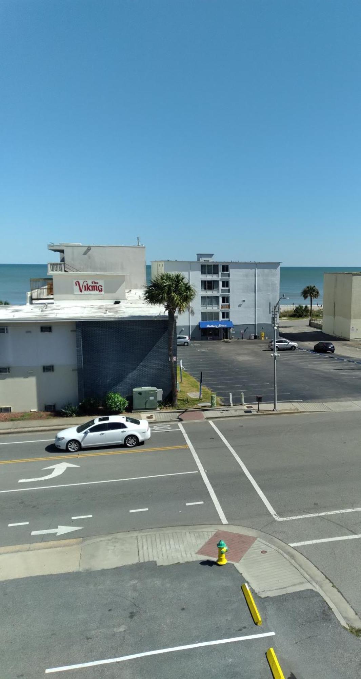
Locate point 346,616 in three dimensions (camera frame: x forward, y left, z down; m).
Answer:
(9.24, -3.49, 5.82)

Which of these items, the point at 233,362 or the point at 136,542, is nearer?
the point at 136,542

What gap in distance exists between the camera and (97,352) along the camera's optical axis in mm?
26281

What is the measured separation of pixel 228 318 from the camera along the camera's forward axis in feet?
213

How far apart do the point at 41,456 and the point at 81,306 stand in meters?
14.4

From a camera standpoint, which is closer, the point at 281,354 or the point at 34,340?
the point at 34,340

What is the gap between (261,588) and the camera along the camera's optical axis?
1022 cm

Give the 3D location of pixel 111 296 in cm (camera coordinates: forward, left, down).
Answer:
(3466, 546, -339)

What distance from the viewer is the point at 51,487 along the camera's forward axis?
52.7 ft

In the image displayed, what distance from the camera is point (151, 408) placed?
86.6ft

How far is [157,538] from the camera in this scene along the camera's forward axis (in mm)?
12484

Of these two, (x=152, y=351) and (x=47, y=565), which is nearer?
(x=47, y=565)

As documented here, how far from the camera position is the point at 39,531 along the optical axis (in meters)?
13.1

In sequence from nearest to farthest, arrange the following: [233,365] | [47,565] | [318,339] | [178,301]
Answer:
[47,565] → [178,301] → [233,365] → [318,339]

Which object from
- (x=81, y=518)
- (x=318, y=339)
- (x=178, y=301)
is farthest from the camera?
(x=318, y=339)

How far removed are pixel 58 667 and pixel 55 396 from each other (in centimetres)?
1932

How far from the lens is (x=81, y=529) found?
13.1 m

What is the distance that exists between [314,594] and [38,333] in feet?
67.5

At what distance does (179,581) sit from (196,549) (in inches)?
57.3

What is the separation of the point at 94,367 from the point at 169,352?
4.64 metres

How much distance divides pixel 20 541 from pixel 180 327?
5137 cm

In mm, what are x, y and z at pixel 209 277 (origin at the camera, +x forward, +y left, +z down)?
(63562, -4176, -8917)

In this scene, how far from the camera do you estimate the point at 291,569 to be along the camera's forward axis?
10.9 metres
